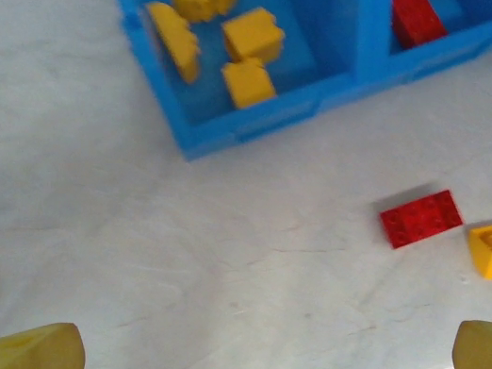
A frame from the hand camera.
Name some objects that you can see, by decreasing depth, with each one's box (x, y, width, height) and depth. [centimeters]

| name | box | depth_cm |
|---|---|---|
| yellow toy brick | [222, 8, 64, 55] | 30.4 |
| yellow toy brick | [147, 2, 54, 81] | 30.1 |
| red toy brick | [380, 191, 83, 58] | 30.0 |
| yellow toy brick | [222, 59, 54, 50] | 29.6 |

